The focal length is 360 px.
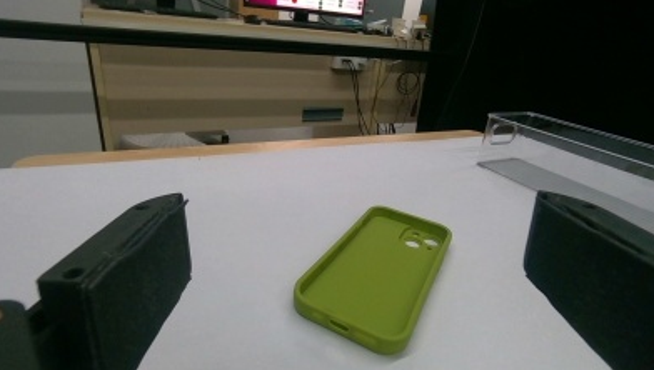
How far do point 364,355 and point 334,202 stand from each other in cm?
18.7

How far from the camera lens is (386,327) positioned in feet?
0.722

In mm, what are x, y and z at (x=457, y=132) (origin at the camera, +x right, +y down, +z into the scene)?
(275, -111, 768)

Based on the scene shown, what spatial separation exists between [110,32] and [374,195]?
90.9 cm

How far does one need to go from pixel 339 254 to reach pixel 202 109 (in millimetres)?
1315

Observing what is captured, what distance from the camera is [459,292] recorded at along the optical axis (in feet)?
0.854

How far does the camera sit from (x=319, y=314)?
216 millimetres

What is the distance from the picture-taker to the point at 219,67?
1.399 meters

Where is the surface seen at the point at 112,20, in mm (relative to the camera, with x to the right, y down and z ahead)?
(-702, -538, 1157)

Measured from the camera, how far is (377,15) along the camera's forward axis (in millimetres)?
2109

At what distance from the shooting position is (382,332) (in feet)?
0.709

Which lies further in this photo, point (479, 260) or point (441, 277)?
point (479, 260)

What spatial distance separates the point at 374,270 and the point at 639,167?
305 millimetres

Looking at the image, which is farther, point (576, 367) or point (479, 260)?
point (479, 260)

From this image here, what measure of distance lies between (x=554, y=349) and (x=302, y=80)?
1.492 m

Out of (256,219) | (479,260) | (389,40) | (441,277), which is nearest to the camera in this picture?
(441,277)

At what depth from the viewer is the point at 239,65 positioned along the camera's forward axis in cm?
143.0

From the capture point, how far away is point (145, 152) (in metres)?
0.490

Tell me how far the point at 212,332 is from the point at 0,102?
4.454 ft

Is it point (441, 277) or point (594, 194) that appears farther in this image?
point (594, 194)

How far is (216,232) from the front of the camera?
0.297 meters

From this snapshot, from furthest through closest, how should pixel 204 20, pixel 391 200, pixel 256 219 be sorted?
1. pixel 204 20
2. pixel 391 200
3. pixel 256 219

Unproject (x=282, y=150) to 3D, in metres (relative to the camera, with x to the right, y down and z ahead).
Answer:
(-0.060, -0.046, 0.491)
